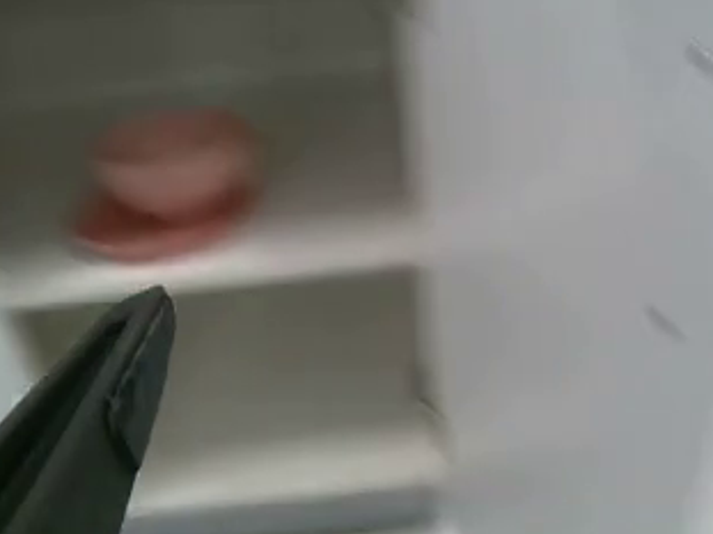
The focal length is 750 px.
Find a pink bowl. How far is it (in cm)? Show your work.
Pixel: (163, 177)
Edges: (97, 171), (253, 159)
Apparent span = sqrt((253 - 97)^2 + (171 - 159)^2) = 156 px
True span: about 13.8 cm
Distance = focal length * true span / apparent span = 750 * 13.8 / 156 = 66.3 cm
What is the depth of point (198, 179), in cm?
66.4
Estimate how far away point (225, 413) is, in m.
0.899
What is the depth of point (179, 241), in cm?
66.6
